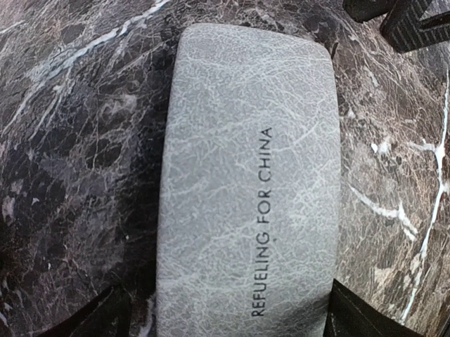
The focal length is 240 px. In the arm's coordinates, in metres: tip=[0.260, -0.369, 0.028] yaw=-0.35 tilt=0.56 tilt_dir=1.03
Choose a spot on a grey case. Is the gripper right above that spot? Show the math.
Grey case: at (249, 208)
Going straight down, the gripper lands at: (224, 297)
Error right in the picture ≈ 0.005 m
Error up in the picture ≈ 0.039 m
Picture right, in the arm's axes = (cos(yaw), sin(yaw)) = (cos(-0.35), sin(-0.35)) = (0.939, -0.343)
Picture up, in the arm's axes = (-sin(yaw), cos(yaw)) = (0.343, 0.939)
Move = error right * picture right + error up * picture up = 0.005 * (0.939, -0.343) + 0.039 * (0.343, 0.939) = (0.018, 0.035) m
New position = tip + move = (0.260, -0.369) + (0.018, 0.035) = (0.278, -0.334) m
Length of the move = sqrt(0.018^2 + 0.035^2) = 0.039 m
Lined up (within 0.02 m)? 0.039 >= 0.02, so no
